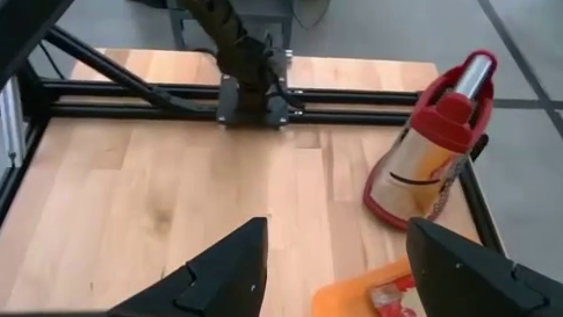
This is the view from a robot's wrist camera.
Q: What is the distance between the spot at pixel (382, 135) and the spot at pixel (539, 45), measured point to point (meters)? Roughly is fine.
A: 2.36 meters
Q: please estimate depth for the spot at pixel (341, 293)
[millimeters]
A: 511 millimeters
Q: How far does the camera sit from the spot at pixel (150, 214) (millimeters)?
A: 573 millimeters
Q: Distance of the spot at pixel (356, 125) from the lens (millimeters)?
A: 701 millimeters
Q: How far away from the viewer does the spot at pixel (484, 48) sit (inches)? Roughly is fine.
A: 91 inches
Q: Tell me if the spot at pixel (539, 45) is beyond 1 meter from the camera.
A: yes
